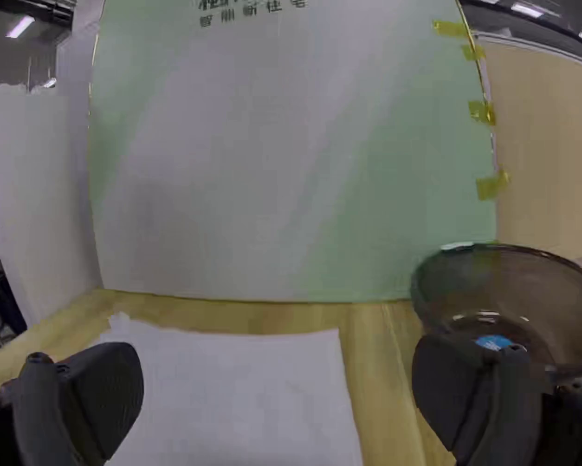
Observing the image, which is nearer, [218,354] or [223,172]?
[218,354]

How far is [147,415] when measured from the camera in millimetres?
303

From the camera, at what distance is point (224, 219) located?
61.6 centimetres

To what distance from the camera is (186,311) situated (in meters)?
0.613

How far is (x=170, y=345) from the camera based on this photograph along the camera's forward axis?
0.479m

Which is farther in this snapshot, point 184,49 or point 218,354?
point 184,49

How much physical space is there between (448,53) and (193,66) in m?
0.650

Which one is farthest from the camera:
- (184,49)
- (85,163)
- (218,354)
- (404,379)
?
(85,163)

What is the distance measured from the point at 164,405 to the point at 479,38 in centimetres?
105.1

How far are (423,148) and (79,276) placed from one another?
3.460 feet

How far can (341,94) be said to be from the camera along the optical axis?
1.737 feet

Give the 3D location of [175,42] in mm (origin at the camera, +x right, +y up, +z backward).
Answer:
(-317, 524, -554)

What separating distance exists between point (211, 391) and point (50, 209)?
70.1cm

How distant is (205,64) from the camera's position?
557mm

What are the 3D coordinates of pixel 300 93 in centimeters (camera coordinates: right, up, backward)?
(2.3, 31.5, -54.1)

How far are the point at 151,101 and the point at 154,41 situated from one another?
0.666ft

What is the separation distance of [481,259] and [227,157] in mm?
608

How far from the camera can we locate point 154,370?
1.334 ft

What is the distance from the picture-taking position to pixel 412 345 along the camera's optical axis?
1.437ft

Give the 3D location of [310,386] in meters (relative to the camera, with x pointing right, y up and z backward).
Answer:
(0.033, -0.246, -0.379)

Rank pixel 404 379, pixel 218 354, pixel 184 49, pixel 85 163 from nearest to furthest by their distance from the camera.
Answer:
pixel 404 379 → pixel 218 354 → pixel 184 49 → pixel 85 163

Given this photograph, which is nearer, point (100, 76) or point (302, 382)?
point (302, 382)

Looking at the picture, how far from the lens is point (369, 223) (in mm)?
571
